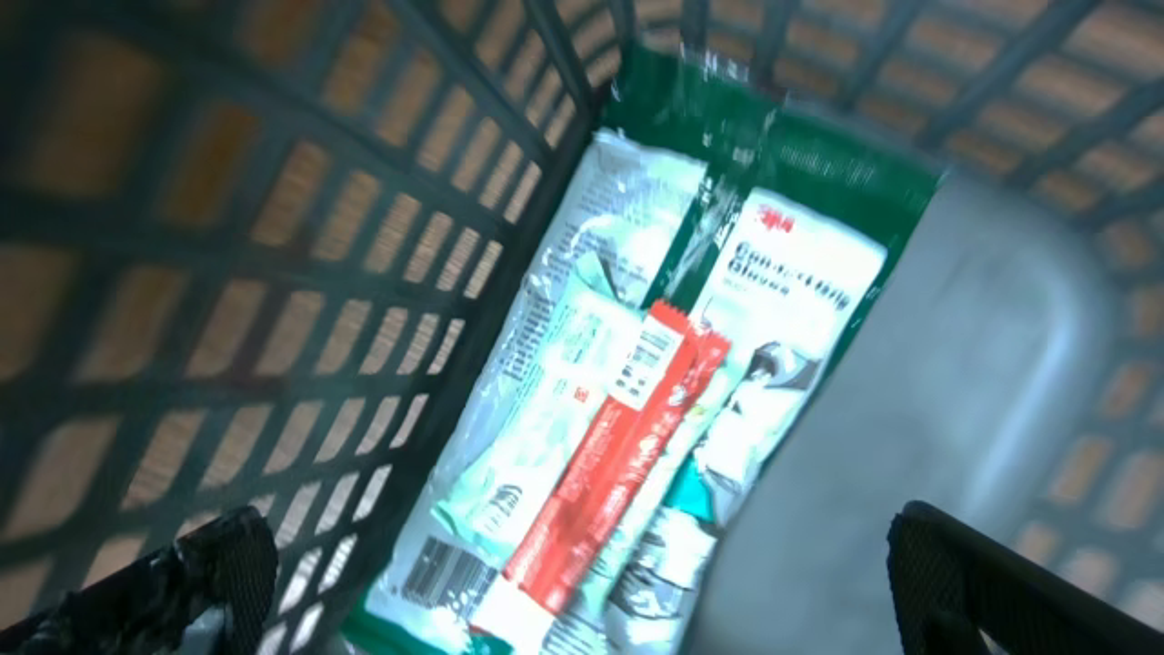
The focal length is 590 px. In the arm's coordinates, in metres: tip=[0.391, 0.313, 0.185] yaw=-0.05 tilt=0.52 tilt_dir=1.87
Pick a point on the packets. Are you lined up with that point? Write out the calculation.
Packets: pixel (619, 419)
Going straight down, the gripper lands at: (644, 431)
Error right in the image ≈ -0.009 m
Error up in the image ≈ 0.004 m
Image right, in the arm's axes = (cos(yaw), sin(yaw)) = (cos(-0.05), sin(-0.05)) = (0.999, -0.050)
Image up, in the arm's axes = (-sin(yaw), cos(yaw)) = (0.050, 0.999)
Move = error right × image right + error up × image up = -0.009 × (0.999, -0.050) + 0.004 × (0.050, 0.999) = (-0.009, 0.004) m
Goal = tip + move = (0.391, 0.313) + (-0.009, 0.004) = (0.382, 0.317) m
Distance to move = √((-0.009)² + 0.004²) = 0.010 m
Lined up (within 0.02 m)? 0.010 < 0.02, so yes
